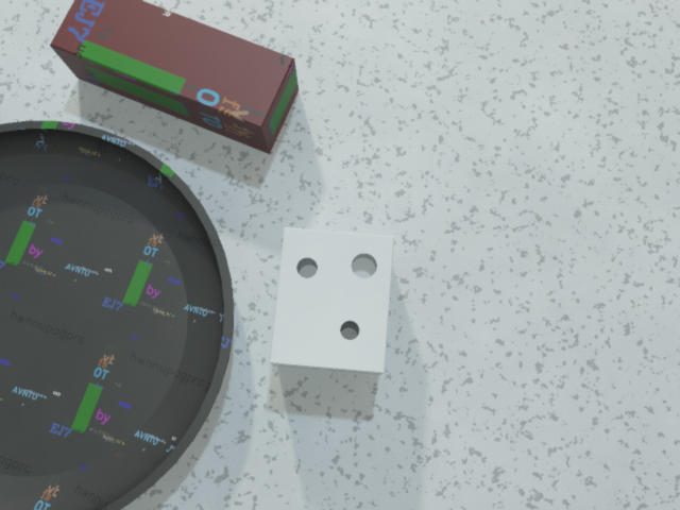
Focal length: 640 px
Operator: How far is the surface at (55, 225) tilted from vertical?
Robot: Approximately 90 deg
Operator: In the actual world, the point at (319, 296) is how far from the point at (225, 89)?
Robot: Approximately 112 mm
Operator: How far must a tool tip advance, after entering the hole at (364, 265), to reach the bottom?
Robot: Approximately 11 mm
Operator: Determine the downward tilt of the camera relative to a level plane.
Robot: Approximately 78 deg
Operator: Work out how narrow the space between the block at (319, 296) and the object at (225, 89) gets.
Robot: Approximately 50 mm
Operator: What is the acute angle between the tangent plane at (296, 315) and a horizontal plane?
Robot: Approximately 0 deg
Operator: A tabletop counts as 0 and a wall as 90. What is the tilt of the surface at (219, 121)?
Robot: Approximately 90 deg
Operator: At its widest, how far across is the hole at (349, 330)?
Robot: Approximately 9 mm
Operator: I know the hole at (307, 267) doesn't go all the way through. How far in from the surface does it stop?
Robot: Approximately 18 mm
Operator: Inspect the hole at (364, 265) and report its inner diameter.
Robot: Approximately 12 mm
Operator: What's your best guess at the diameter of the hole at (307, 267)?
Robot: Approximately 10 mm
